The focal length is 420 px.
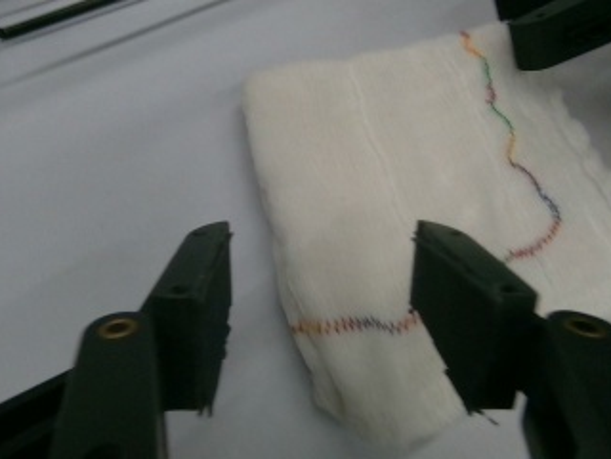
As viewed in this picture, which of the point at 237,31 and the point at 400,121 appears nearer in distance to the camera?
the point at 400,121

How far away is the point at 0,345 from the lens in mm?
119

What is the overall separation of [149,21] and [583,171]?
21.1 cm

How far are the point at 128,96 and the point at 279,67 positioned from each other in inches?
2.52

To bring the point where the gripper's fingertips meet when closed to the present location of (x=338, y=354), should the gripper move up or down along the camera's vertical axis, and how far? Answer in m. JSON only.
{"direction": "down", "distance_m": 0.032}

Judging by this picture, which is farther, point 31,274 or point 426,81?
point 426,81

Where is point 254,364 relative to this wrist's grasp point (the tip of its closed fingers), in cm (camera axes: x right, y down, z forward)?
(-1.8, 3.5, 1.6)

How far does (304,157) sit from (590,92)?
0.17m

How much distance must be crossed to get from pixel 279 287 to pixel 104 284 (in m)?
0.06

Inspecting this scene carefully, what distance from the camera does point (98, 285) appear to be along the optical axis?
0.433 feet

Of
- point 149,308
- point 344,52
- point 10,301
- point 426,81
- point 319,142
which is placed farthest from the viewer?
point 344,52

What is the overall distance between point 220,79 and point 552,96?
0.16 meters

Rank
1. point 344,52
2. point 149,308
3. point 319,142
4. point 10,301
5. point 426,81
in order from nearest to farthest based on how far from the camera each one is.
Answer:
point 149,308 < point 10,301 < point 319,142 < point 426,81 < point 344,52

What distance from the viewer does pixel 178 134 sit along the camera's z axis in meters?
0.17

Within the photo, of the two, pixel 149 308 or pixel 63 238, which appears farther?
pixel 63 238

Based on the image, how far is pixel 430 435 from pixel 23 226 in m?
0.15

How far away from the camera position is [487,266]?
8.0cm

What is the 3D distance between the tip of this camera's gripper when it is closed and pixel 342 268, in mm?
33

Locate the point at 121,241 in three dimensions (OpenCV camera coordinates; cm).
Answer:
(-6.4, 0.4, 14.0)

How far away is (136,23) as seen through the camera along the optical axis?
18.8cm

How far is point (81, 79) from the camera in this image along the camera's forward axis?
16.8 cm

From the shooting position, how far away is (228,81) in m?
0.18

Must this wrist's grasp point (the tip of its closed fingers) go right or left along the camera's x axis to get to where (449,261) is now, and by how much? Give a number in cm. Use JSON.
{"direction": "right", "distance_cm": 2.6}

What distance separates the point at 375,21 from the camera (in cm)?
21.8

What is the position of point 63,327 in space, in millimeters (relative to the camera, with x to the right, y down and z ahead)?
(-75, 31, 124)

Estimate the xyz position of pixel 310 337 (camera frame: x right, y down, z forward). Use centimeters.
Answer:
(0.1, 3.5, 13.3)

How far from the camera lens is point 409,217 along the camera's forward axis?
154 mm
